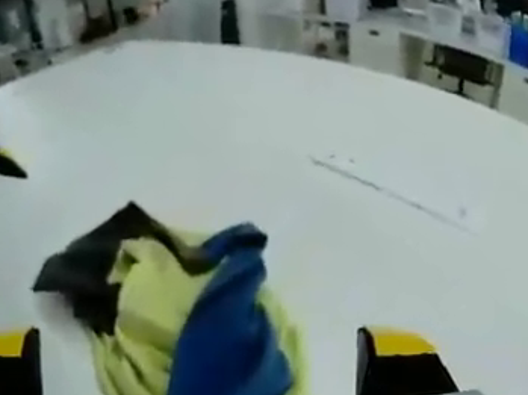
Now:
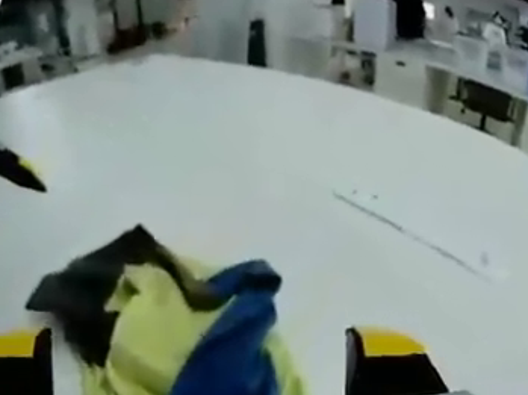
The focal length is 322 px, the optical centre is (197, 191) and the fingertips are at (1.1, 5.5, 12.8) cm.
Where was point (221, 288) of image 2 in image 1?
[213, 251]
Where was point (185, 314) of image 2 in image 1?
[182, 277]
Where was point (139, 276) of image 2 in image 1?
[137, 248]
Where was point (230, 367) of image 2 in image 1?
[227, 321]
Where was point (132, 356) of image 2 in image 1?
[140, 318]
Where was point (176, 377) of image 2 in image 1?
[179, 335]
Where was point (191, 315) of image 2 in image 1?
[188, 278]
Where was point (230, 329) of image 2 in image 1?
[224, 285]
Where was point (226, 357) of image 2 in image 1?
[222, 312]
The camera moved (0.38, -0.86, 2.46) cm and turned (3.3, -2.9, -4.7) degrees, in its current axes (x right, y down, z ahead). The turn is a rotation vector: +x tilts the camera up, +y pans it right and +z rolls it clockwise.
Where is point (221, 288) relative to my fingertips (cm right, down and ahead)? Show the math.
Match in image 1: (213, 251)
Lens distortion: too large to triangulate
Estimated depth ≈ 28.8 cm
Right of the camera ≈ 2.3 cm
Down from the camera ≈ 9.1 cm
Offset = (right, down, depth) − fingertips = (2.3, 9.1, 28.8) − (1.1, 5.5, 12.8) = (1.2, 3.6, 16.0) cm
If I closed now, would that point be between the fingertips? no
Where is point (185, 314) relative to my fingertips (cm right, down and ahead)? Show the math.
Match in image 1: (182, 277)
Lens distortion: too large to triangulate
Estimated depth ≈ 29.0 cm
Right of the camera ≈ -1.1 cm
Down from the camera ≈ 11.7 cm
Offset = (right, down, depth) − fingertips = (-1.1, 11.7, 29.0) − (1.1, 5.5, 12.8) = (-2.2, 6.2, 16.2) cm
If I closed now, would that point be between the fingertips? no
